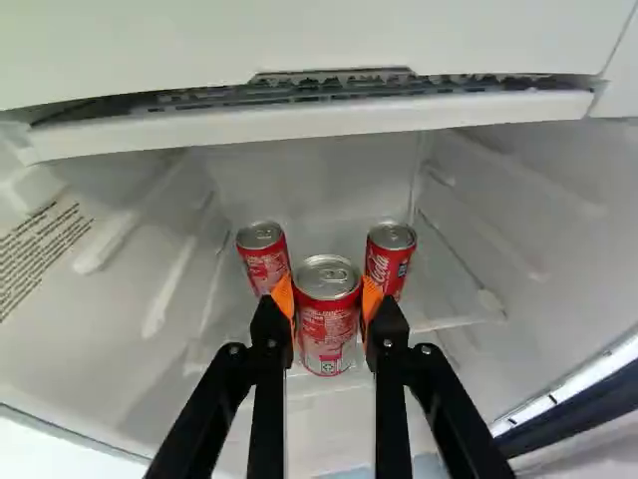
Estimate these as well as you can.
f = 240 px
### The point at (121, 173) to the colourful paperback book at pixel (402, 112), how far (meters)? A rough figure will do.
not in frame

### depth of the white ledge at pixel (319, 119)
(in meters) A rough figure will do.
0.14 metres

### Tell me the distance between the camera and the point at (59, 206). (in meters) A rough figure will do.
0.15 metres

### Is the point at (114, 384) in excess of 0.072 metres from the lens?
yes

